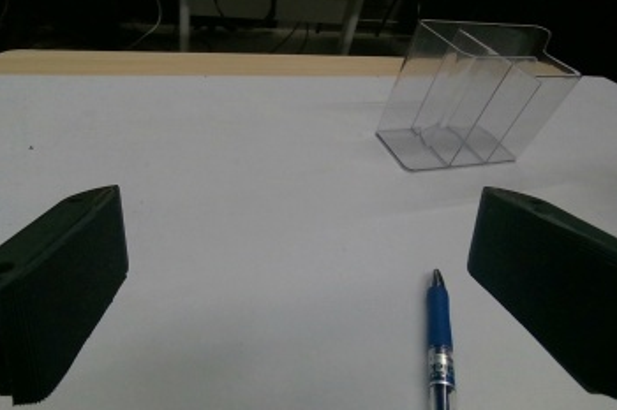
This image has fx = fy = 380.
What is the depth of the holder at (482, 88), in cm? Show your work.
Actual size ≈ 12.6 cm
Edges: (392, 93), (559, 102)
Size in the image = √((559 - 392)² + (102 - 93)²) = 167 px
Distance = focal length · actual size / size in the image = 380 · 12.6 / 167 = 28.7 cm
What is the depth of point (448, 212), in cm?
28.8
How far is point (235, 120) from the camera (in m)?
0.334
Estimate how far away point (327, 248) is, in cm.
24.3
